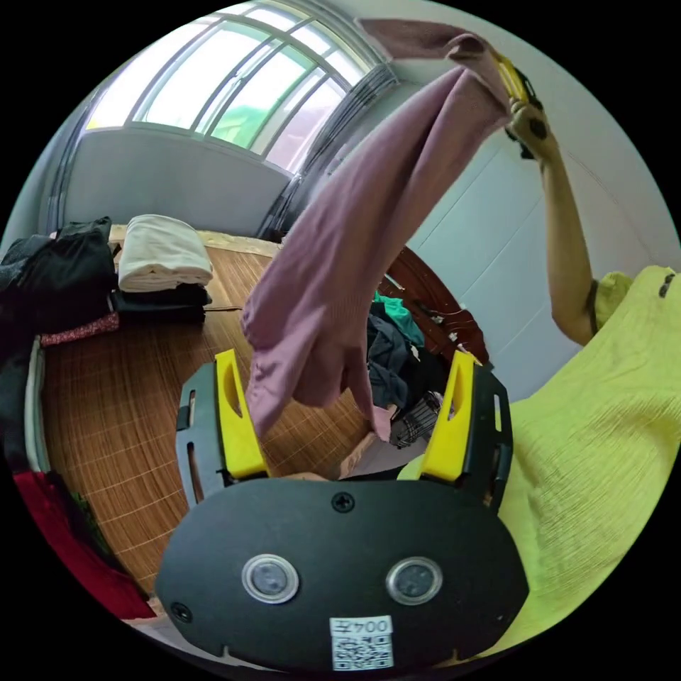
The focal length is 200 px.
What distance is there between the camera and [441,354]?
171.1cm

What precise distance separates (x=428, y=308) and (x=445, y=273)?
433mm

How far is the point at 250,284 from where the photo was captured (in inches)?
43.33

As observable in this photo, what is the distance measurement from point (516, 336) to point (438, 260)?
3.619 feet

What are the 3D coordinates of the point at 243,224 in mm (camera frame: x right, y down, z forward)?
(-1489, -1770, 2376)

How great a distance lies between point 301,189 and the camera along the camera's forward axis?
2.486m

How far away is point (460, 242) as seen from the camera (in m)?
1.671

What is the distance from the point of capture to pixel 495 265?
1516 mm

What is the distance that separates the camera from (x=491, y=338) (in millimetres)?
1656

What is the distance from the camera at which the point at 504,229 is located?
4.511 ft

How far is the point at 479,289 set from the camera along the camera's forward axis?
1.650 meters

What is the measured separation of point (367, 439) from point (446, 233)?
2.062 m

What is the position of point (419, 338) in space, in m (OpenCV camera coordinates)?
(0.658, -0.063, 1.700)

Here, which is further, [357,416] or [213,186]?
[213,186]

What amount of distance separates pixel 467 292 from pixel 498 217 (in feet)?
2.896

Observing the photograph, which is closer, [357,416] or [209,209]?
[357,416]

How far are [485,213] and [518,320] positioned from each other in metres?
1.122

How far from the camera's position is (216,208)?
6.188 ft

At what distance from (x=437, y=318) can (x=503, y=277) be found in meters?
0.803

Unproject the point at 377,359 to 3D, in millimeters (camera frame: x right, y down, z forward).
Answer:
(199, 83, 1219)
